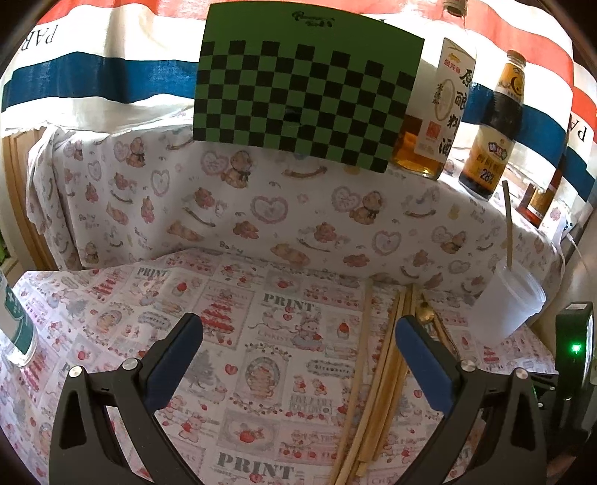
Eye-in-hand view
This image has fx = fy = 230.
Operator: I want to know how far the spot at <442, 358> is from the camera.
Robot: About 6.7 centimetres from the camera.
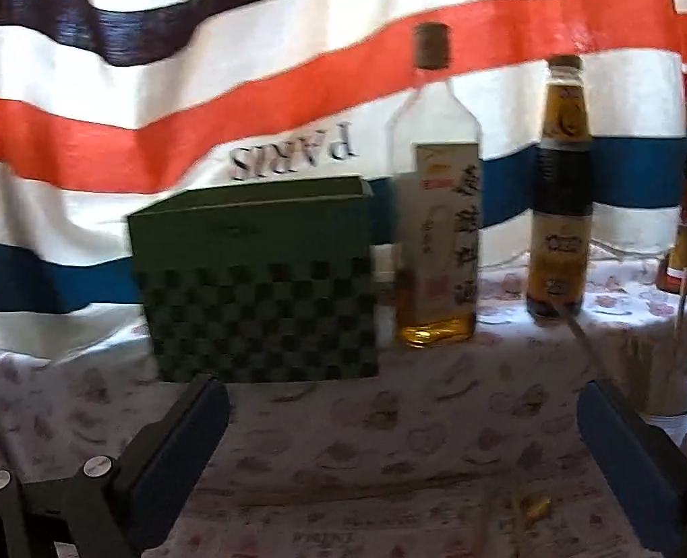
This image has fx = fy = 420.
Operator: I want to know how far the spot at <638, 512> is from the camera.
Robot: About 5.9 centimetres from the camera.
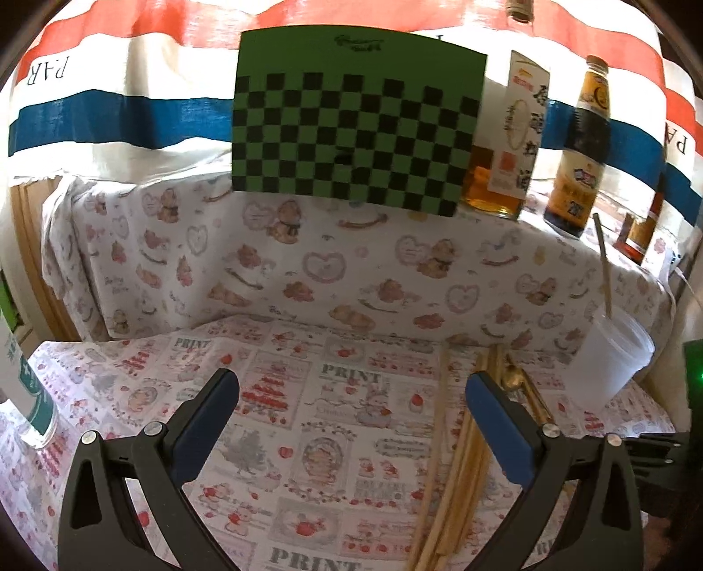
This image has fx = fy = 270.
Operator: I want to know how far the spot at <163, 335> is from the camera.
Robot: About 26.7 centimetres from the camera.
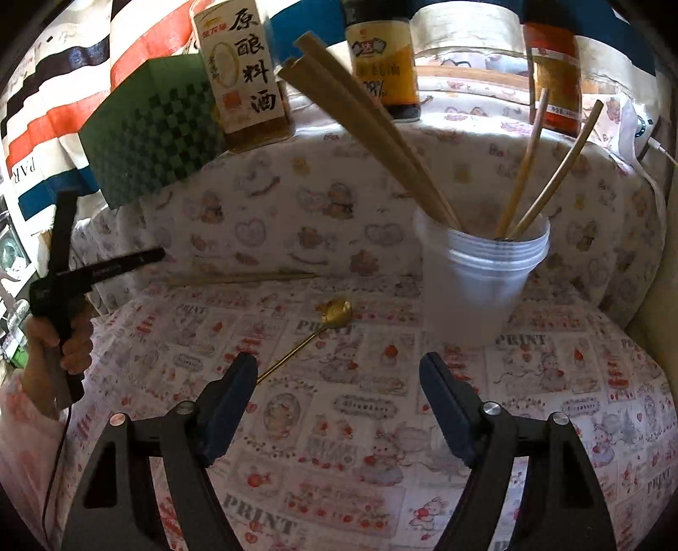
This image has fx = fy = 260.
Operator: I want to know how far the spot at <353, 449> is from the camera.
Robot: About 14.5 centimetres from the camera.
